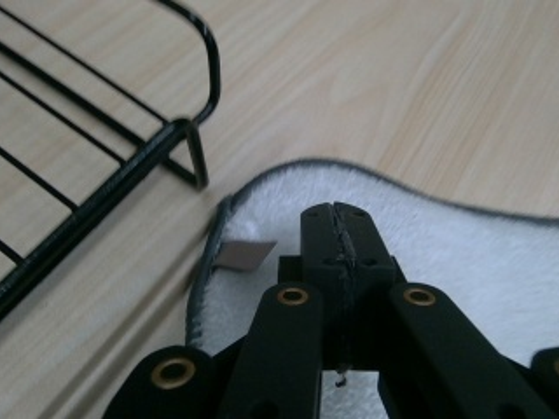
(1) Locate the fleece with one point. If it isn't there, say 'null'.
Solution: x=495, y=262
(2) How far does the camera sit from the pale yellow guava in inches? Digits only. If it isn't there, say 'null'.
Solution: null
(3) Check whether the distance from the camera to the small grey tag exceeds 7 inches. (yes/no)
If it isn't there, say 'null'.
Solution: No.
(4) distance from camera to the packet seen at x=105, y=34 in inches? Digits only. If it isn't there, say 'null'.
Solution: null
